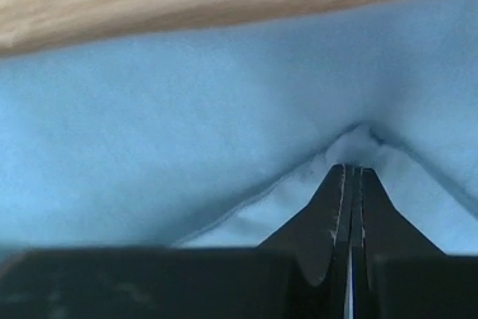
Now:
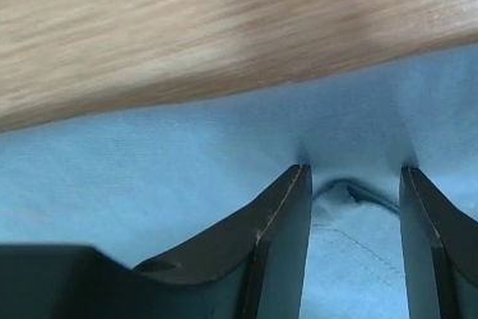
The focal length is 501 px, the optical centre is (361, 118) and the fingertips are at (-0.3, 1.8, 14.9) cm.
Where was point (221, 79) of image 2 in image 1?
[242, 7]
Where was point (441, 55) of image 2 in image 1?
out of view
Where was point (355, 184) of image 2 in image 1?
[378, 125]
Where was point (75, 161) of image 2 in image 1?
[88, 88]
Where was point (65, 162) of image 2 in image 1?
[79, 89]
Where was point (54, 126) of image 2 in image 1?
[70, 51]
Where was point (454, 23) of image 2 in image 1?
out of view
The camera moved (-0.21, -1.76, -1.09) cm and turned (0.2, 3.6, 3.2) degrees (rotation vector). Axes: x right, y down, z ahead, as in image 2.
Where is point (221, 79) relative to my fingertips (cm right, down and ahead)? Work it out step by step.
Match in image 1: (242, 7)
Lens distortion: small
Without the rotation = (242, 7) rotated by (-0.2, -3.6, -3.2) degrees = (202, 15)
Shift in y = 15 - 79 = -64 px
Pixels from centre = 15 - 118 = -103 px
Depth = (focal length * move down - pixels from centre * move ahead) / shift = (501 * (-1.76) - (-103) * (-1.09)) / (-64) = (-881.76 - 112.27) / (-64) = -994.03 / (-64) = 15.5 cm
Right of the camera = (x - centre x) * depth / focal length = (221 - 361) * 15.5 / 501 = -4.3 cm
Down from the camera = (y - centre y) * depth / focal length = (79 - 118) * 15.5 / 501 = -1.2 cm
From the fingertips = (right, down, depth) - fingertips = (-4.3, -1.2, 15.5) - (-0.3, 1.8, 14.9) = (-4.0, -3.0, 0.6) cm
Would closing now pinch that exact spot? no
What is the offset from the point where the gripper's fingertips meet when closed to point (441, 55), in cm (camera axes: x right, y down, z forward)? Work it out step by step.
Match in image 1: out of view, so can't triangulate
Depth by eye ~ 14.4 cm
Right of the camera = (x - centre x) * depth / focal length = (441 - 361) * 14.4 / 501 = 2.3 cm
Down from the camera = (y - centre y) * depth / focal length = (55 - 118) * 14.4 / 501 = -1.8 cm
From the fingertips = (right, down, depth) - fingertips = (2.3, -1.8, 14.4) - (-0.3, 1.8, 14.9) = (2.6, -3.6, -0.5) cm
Would closing now pinch that exact spot? no
